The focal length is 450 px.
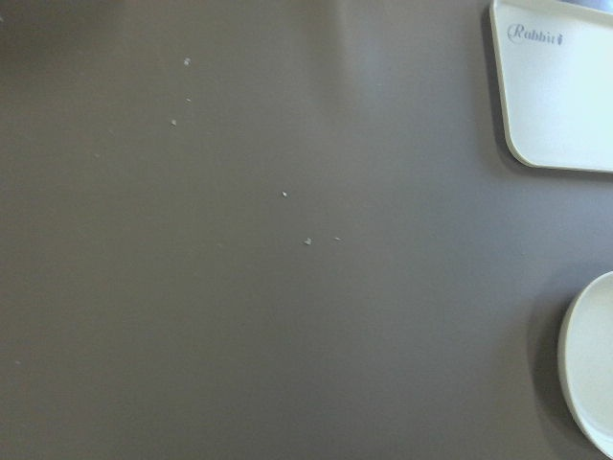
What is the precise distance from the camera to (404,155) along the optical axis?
1.447 ft

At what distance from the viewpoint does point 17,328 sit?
0.313m

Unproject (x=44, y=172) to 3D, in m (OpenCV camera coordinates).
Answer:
(-0.200, -0.046, 0.340)

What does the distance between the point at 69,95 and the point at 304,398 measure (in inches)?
12.17

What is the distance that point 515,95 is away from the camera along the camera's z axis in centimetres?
50.5

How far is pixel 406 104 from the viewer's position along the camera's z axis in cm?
45.7

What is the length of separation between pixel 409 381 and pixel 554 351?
6.54 inches

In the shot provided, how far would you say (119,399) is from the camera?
1.058ft

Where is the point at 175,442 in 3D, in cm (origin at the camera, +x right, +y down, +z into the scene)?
(-9.6, 15.4, 32.7)

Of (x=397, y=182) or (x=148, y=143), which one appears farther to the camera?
(x=397, y=182)

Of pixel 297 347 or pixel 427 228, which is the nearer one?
pixel 297 347

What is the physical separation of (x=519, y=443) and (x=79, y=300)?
0.399m

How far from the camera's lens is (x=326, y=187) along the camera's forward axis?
1.338ft

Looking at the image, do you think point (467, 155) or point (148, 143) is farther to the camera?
point (467, 155)

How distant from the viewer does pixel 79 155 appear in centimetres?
35.0

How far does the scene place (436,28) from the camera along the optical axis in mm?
494

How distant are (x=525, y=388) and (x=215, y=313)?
0.301m

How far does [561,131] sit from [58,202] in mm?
524

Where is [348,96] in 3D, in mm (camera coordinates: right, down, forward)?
(40, -134, 438)

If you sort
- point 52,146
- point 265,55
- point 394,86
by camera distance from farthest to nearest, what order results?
point 394,86, point 265,55, point 52,146

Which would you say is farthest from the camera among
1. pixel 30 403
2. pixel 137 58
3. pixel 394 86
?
pixel 394 86

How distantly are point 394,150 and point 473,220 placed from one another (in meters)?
0.107

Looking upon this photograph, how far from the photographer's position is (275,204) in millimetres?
389
